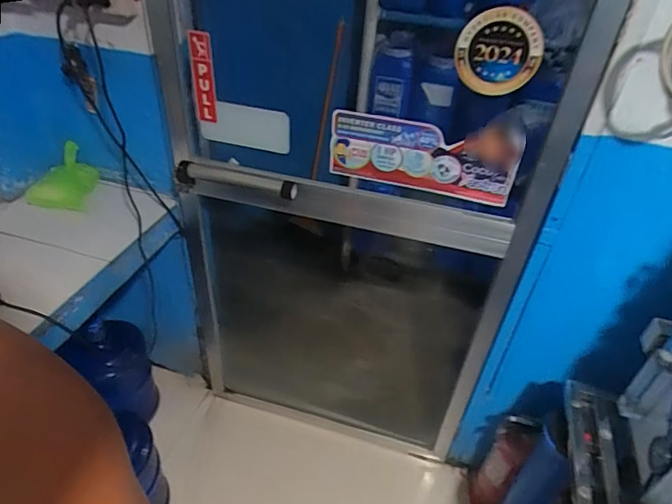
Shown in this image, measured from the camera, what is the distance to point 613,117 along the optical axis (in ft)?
2.743

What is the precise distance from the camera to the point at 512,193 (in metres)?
0.948

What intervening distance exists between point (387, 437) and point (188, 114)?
125.0 centimetres

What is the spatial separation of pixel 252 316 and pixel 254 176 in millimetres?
1159

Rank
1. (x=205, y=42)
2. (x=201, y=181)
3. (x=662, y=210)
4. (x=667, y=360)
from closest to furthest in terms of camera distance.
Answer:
(x=667, y=360)
(x=662, y=210)
(x=205, y=42)
(x=201, y=181)

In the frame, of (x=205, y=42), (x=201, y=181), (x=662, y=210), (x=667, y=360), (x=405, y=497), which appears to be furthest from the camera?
(x=405, y=497)

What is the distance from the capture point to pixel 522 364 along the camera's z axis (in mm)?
1283

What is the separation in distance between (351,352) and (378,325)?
177 millimetres

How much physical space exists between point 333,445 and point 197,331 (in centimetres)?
65.1

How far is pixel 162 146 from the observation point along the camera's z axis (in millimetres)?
1234

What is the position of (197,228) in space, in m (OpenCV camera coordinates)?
(-0.421, -0.071, 1.400)

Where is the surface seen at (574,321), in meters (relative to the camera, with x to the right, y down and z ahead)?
(0.593, 0.173, 1.143)

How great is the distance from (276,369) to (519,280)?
1.196 m

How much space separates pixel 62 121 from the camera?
4.110 ft

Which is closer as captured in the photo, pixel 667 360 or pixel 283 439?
pixel 667 360

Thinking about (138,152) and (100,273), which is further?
(138,152)

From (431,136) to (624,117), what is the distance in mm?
341

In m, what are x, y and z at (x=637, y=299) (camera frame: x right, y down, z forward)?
(0.667, 0.106, 1.017)

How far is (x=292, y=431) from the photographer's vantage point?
171.2 cm

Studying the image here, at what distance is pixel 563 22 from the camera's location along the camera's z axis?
1.227 meters

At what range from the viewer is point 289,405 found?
1714mm

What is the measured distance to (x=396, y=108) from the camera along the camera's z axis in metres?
1.907

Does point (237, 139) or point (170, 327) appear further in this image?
point (170, 327)
